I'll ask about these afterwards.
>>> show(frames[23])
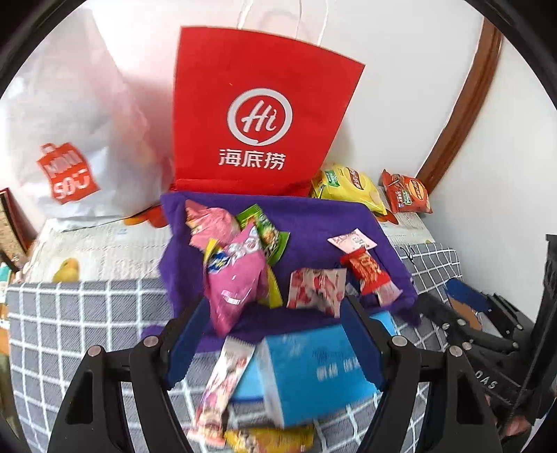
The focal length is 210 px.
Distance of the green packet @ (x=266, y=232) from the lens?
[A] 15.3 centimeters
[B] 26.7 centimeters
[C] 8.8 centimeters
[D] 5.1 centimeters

B

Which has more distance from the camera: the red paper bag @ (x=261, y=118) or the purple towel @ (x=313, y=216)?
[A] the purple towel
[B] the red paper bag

A

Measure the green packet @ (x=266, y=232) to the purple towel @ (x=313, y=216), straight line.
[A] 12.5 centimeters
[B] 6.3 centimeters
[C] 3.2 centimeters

A

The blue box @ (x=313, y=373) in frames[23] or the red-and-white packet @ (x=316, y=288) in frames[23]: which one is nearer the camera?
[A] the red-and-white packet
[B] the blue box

B

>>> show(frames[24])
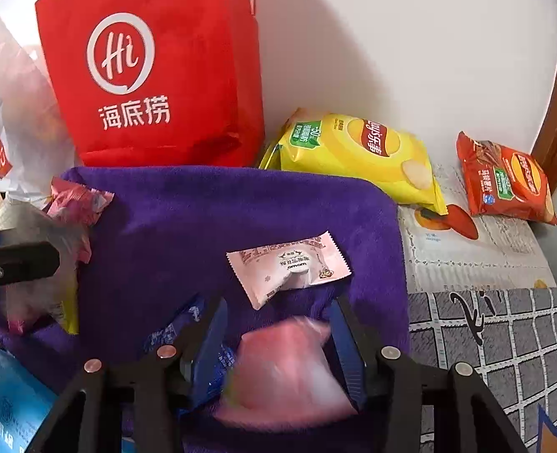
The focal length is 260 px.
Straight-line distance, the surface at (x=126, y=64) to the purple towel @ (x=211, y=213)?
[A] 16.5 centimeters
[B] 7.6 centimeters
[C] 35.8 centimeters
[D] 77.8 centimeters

A

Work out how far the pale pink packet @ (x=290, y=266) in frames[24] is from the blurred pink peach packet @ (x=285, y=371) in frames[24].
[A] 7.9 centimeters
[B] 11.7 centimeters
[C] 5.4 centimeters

A

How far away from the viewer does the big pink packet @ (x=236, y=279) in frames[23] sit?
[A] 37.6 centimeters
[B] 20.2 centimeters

B

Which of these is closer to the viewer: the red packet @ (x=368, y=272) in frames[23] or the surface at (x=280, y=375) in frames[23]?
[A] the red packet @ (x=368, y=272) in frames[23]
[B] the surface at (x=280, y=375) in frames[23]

B

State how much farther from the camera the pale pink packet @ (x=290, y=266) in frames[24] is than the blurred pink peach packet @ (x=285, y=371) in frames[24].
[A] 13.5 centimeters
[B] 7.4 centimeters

B

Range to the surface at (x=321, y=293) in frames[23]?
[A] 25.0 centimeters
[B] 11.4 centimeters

A

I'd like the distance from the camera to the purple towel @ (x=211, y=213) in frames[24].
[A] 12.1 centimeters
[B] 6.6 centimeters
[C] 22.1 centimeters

C

